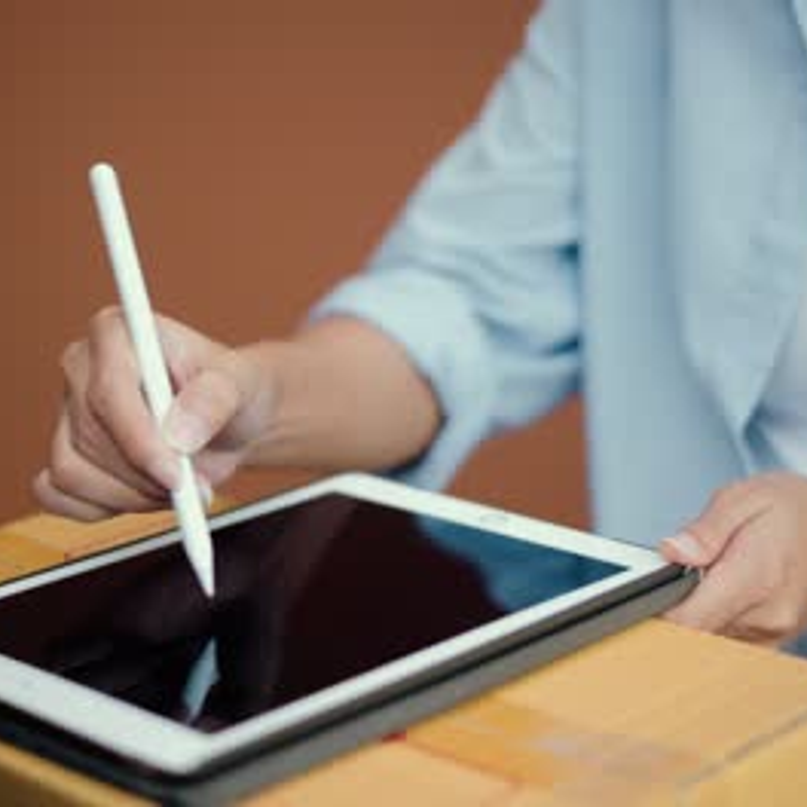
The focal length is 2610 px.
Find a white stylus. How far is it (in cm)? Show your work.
Position in the image: (151, 362)
Edge pixels: (99, 163), (212, 594)
Size in the image = sqrt((212 - 99)**2 + (594 - 163)**2) = 446 px
True size ~ 15.7 cm
Distance from the camera = focal length * true size / size in the image = 2610 * 15.7 / 446 = 91.9 cm
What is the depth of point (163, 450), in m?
0.928
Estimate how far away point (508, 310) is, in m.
1.273
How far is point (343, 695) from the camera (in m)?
0.783
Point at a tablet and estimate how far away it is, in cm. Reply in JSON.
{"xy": [267, 622], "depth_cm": 86.6}
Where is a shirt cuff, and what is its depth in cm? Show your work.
Position in the image: (432, 356)
Edge pixels: (389, 273), (469, 453)
Size in the image = sqrt((469 - 389)**2 + (453 - 273)**2) = 197 px
True size ~ 9.4 cm
Distance from the camera = focal length * true size / size in the image = 2610 * 9.4 / 197 = 124.5 cm
